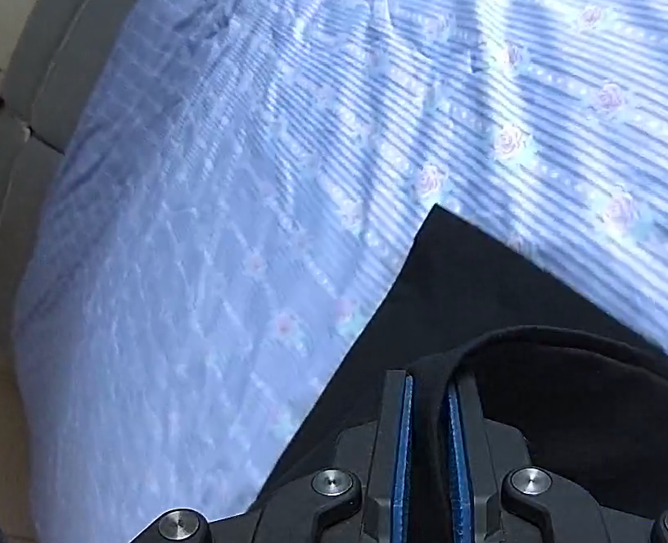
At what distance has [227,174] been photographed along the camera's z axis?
1.767 feet

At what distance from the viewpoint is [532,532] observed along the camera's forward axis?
67 millimetres

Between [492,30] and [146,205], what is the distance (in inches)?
23.56

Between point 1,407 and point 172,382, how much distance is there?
2109mm

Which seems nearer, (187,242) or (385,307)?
(385,307)

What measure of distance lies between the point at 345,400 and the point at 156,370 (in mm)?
337

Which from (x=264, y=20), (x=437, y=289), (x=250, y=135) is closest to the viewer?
(x=437, y=289)

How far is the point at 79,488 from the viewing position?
2.499 ft

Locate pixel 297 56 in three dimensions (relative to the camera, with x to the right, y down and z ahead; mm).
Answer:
(-44, -225, 500)

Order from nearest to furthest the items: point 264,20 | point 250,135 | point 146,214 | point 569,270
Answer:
point 569,270
point 250,135
point 264,20
point 146,214

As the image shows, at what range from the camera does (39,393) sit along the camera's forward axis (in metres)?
1.21

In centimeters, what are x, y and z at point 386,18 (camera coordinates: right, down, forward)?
(4.0, -22.0, 40.0)

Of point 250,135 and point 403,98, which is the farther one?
point 250,135

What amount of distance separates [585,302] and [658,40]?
0.15 metres

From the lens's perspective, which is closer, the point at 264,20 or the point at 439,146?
the point at 439,146

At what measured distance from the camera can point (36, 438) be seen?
119.8 cm

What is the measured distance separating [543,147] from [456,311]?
10.2cm

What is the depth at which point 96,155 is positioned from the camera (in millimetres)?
1084

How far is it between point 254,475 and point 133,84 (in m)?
0.93

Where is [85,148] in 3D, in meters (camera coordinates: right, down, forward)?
(-0.639, -0.294, 1.145)

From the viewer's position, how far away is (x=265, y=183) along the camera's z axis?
46.5cm

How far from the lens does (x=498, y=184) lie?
0.882 feet

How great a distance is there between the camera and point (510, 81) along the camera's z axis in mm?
280
